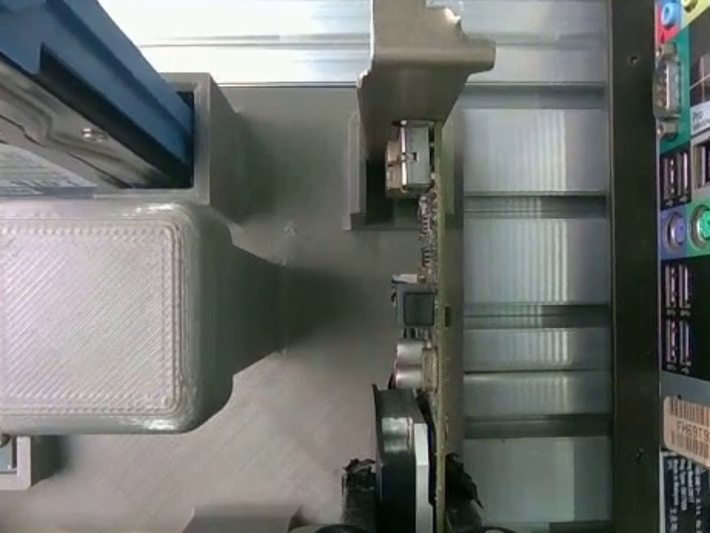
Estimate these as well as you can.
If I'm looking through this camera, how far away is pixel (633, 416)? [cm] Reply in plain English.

19.8 centimeters from the camera.

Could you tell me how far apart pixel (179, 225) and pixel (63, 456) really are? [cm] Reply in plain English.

~17.4 centimeters

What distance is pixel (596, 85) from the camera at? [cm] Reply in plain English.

Estimated at 22.0 centimeters.

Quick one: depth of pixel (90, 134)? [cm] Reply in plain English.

12.9 centimeters from the camera.

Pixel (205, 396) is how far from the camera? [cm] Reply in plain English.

Estimated at 7.4 centimeters.

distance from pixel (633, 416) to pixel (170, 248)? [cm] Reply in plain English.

Around 17.9 centimeters.

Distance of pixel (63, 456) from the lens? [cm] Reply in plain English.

About 21.0 centimeters from the camera.

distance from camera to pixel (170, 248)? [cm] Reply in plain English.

That's 7.2 centimeters.

